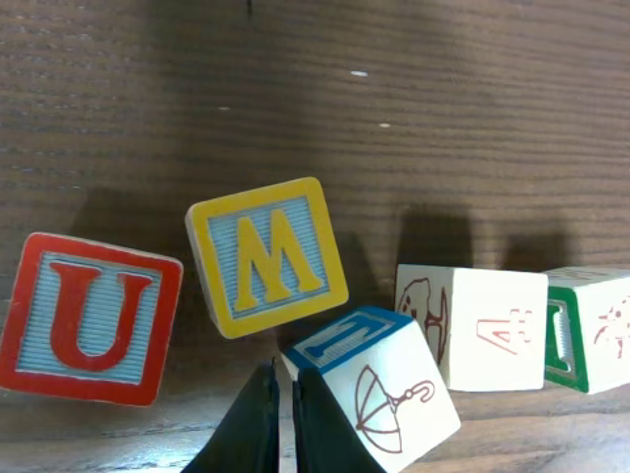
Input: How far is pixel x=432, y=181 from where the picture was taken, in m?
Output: About 0.143 m.
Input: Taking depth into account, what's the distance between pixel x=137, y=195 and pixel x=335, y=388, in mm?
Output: Approximately 71 mm.
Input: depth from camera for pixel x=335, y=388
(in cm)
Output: Maybe 9.8 cm.
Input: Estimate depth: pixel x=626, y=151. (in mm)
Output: I'd estimate 174 mm.
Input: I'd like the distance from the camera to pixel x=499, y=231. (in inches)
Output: I'd say 6.0 in.
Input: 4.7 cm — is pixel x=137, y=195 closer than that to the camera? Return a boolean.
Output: false
